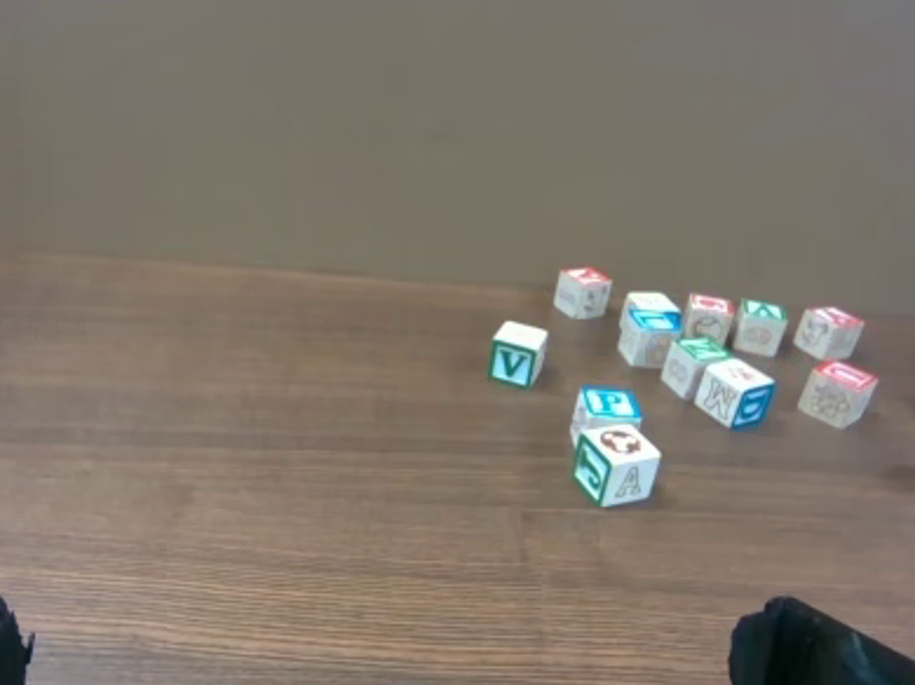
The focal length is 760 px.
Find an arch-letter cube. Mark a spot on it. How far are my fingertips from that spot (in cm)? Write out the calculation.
Where the fingertips would meet: pixel (384, 637), depth ≈ 9.5 cm
Arch-letter cube: pixel (618, 458), depth ≈ 37.9 cm
Forward = object depth - fingertip depth = 37.9 - 9.5 = 28.4 cm
Right of the fingertips ≈ 11.3 cm
Down from the fingertips ≈ 1.1 cm
Straight-line distance = √(forward² + right² + down²) = √(28.4² + 11.3² + 1.1²) = 30.6 cm
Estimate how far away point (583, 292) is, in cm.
57.8
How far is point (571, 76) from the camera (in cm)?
54.8
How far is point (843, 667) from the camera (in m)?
0.08
